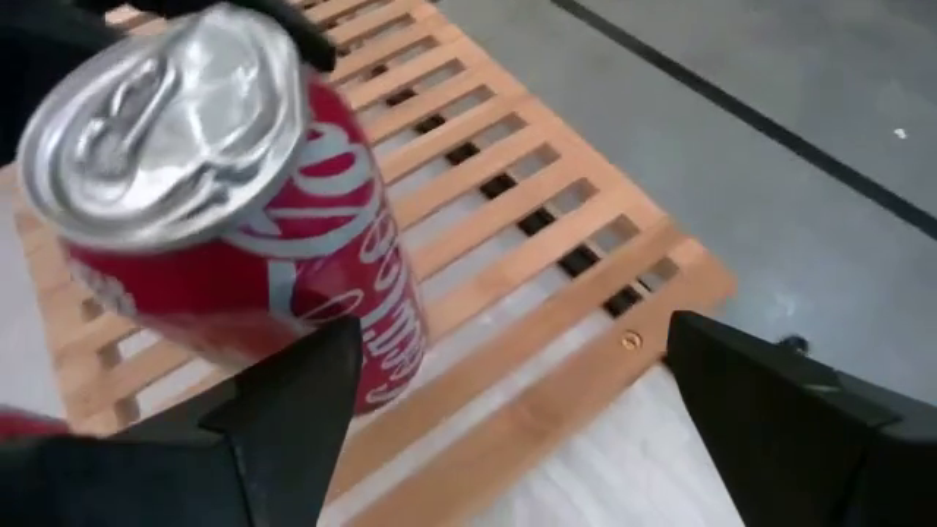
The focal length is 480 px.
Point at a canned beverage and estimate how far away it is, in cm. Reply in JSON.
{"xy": [199, 174], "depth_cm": 7.5}
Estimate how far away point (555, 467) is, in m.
0.328
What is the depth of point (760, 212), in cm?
138.4
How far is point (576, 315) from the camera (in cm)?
20.2
